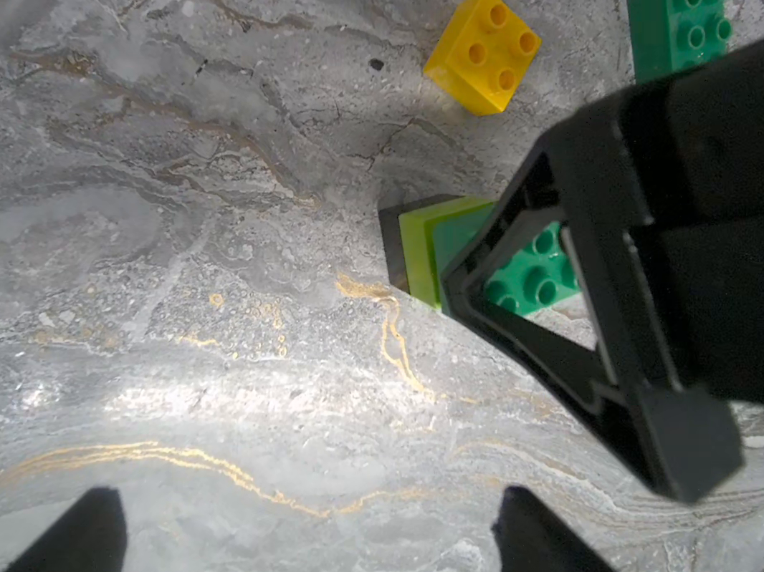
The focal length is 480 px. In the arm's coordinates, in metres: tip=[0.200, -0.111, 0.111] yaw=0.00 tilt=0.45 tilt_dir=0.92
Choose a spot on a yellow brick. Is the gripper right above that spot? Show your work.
Yellow brick: at (486, 51)
Where the gripper would land: (239, 351)
Error right in the picture ≈ 0.091 m
Error up in the picture ≈ 0.109 m
Picture right, in the arm's axes = (cos(yaw), sin(yaw)) = (cos(0.00), sin(0.00)) = (1.000, 0.000)
Picture up, in the arm's axes = (-sin(yaw), cos(yaw)) = (0.000, 1.000)
Move = error right * picture right + error up * picture up = 0.091 * (1.000, 0.000) + 0.109 * (0.000, 1.000) = (0.091, 0.109) m
New position = tip + move = (0.200, -0.111) + (0.091, 0.109) = (0.291, -0.002) m
Distance to move = sqrt(0.091^2 + 0.109^2) = 0.142 m
Lined up (within 0.02 m)? 0.142 >= 0.02, so no
